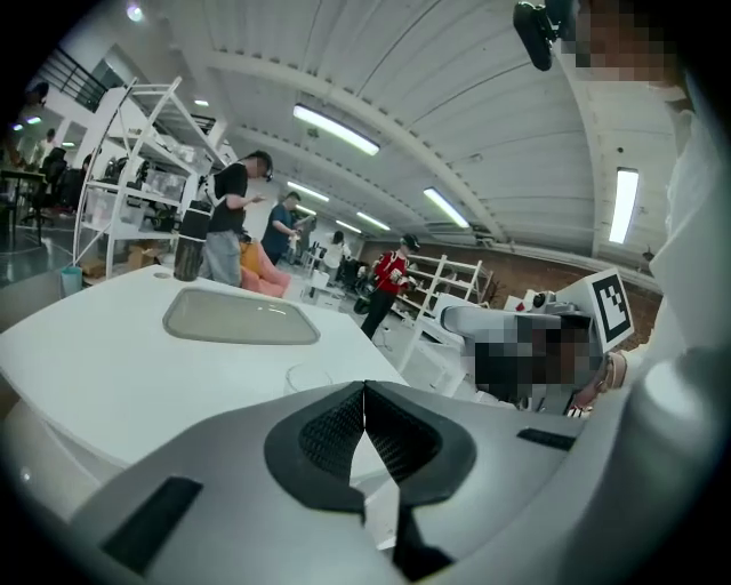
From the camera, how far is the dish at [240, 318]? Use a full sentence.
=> The camera sees the dish at [240, 318] at a depth of 0.388 m.
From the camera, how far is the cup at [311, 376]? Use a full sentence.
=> The camera sees the cup at [311, 376] at a depth of 0.206 m.
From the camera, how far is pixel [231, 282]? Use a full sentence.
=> The camera sees pixel [231, 282] at a depth of 1.278 m.
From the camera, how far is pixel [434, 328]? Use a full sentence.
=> The camera sees pixel [434, 328] at a depth of 1.321 m.
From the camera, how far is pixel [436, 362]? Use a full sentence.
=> The camera sees pixel [436, 362] at a depth of 1.233 m.
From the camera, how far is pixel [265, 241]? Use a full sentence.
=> The camera sees pixel [265, 241] at a depth of 2.437 m.
